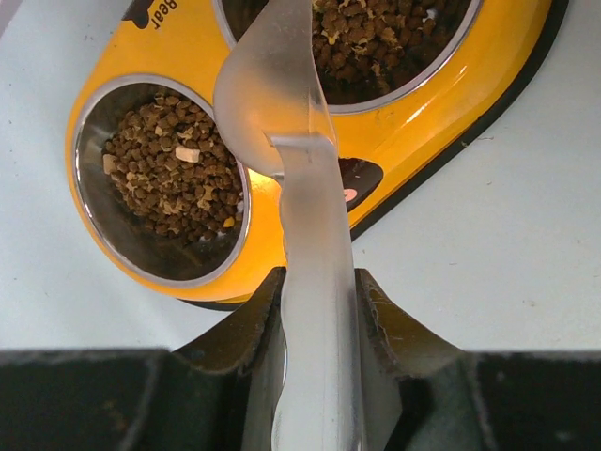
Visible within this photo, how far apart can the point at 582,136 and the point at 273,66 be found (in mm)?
169

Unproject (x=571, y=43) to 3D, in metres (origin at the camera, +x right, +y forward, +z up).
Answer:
(0.139, 0.195, 0.093)

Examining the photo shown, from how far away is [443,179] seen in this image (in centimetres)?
23.9

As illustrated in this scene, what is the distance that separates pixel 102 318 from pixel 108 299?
0.085 ft

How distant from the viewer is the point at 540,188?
0.719 ft

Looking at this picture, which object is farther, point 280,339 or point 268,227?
point 268,227

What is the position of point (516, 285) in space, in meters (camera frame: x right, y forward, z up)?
(0.134, 0.240, -0.037)

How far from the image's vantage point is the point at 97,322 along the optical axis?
403 mm

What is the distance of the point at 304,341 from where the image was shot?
11.5 cm

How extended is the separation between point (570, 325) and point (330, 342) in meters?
0.200

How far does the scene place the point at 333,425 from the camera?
0.104 m

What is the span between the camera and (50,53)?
330mm

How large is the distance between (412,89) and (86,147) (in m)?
0.221

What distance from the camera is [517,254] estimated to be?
23.5 centimetres

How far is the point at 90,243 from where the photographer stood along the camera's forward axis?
0.374 m

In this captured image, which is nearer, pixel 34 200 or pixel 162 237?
pixel 162 237

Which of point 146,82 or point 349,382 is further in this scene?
point 146,82

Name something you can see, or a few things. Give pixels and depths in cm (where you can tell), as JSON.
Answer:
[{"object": "clear scoop", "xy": [272, 85]}, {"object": "yellow double bowl", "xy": [399, 141], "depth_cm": 20.5}]
